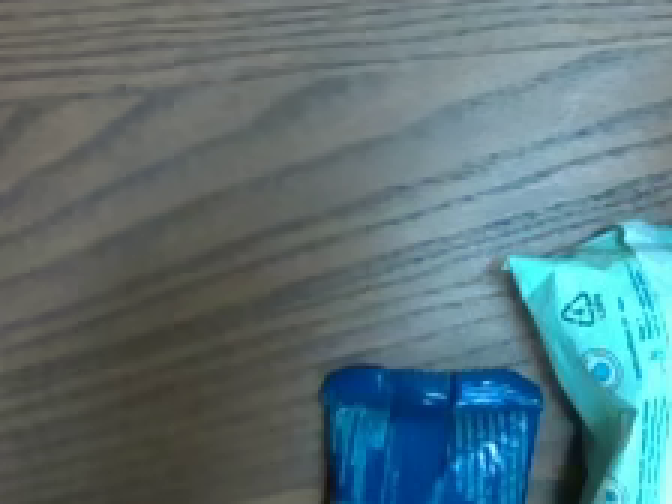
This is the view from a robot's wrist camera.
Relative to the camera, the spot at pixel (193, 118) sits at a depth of 0.298 meters.
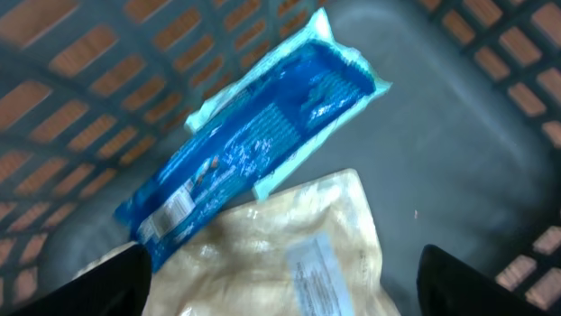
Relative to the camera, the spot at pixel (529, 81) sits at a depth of 0.198 meters.
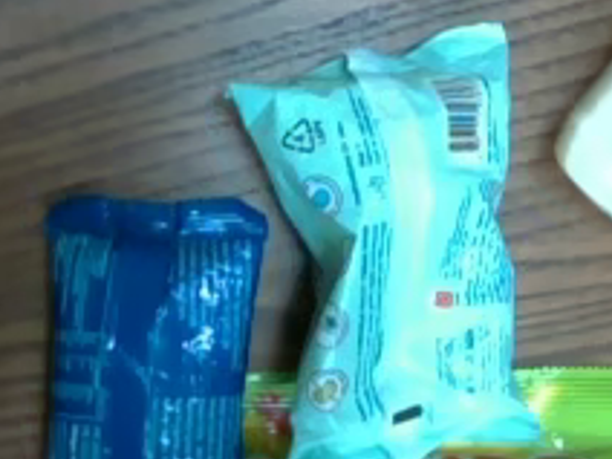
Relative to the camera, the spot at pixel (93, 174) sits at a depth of 0.284 meters.
